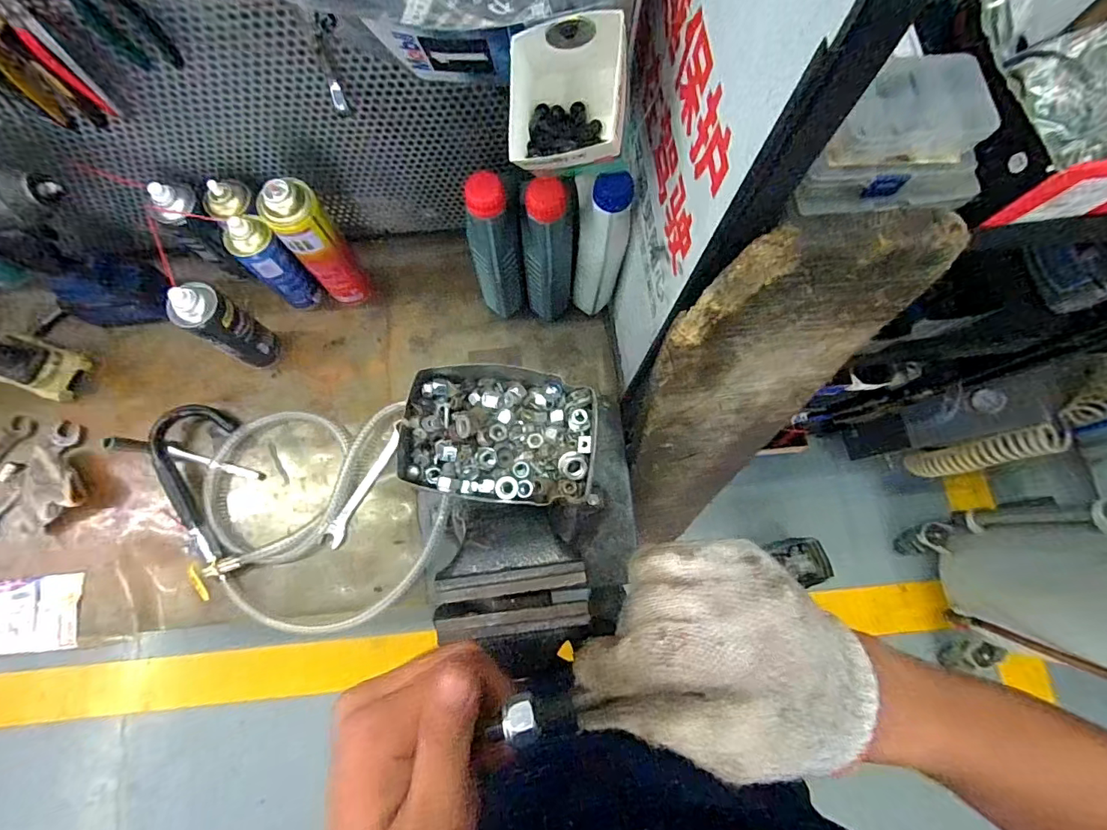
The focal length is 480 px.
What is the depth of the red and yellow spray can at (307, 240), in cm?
68.2
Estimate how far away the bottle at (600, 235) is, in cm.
65.7
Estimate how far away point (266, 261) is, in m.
0.681
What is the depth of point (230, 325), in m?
0.653
